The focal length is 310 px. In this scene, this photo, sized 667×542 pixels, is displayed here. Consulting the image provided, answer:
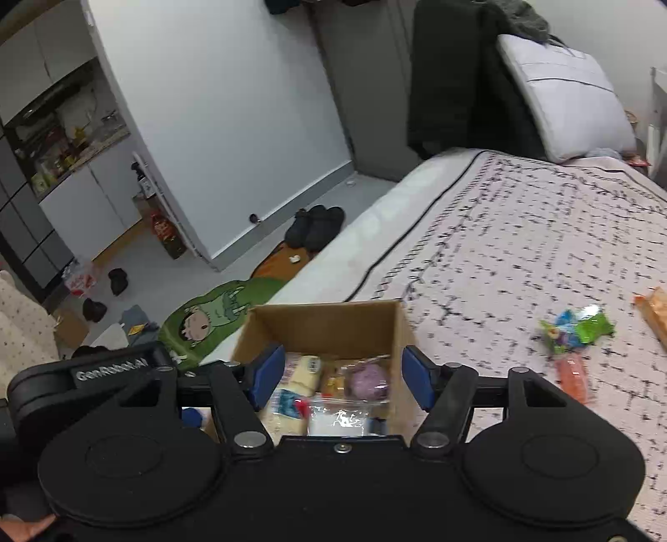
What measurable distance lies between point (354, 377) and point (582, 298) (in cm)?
27.4

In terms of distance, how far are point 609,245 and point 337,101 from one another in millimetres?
1426

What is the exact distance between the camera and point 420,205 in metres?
0.478

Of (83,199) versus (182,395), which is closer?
(182,395)

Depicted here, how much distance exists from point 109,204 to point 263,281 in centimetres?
160.2

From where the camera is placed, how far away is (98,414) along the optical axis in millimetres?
51

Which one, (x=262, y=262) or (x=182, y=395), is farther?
(x=262, y=262)

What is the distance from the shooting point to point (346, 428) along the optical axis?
0.221 meters

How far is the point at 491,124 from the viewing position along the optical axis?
19.68 inches

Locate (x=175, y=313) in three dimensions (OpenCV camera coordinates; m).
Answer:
(-0.716, 0.167, 1.191)

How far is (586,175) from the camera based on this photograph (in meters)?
0.390

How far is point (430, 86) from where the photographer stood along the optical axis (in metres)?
0.505

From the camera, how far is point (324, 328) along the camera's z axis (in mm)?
297

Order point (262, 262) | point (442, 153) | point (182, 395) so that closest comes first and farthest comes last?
point (182, 395) → point (442, 153) → point (262, 262)

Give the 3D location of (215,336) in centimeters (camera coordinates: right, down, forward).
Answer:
(-45.2, 22.0, 102.7)

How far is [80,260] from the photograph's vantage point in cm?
164.6

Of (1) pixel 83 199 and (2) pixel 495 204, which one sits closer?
(2) pixel 495 204

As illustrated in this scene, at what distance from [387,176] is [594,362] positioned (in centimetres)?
140.9

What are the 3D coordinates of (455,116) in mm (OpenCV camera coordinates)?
(213, -300, 509)

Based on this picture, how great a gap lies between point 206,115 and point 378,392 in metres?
1.202

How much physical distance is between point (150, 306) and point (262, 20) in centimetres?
140.7

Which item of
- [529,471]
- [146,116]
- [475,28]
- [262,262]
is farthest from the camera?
[262,262]

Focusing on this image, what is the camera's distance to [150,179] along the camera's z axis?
1.168 m
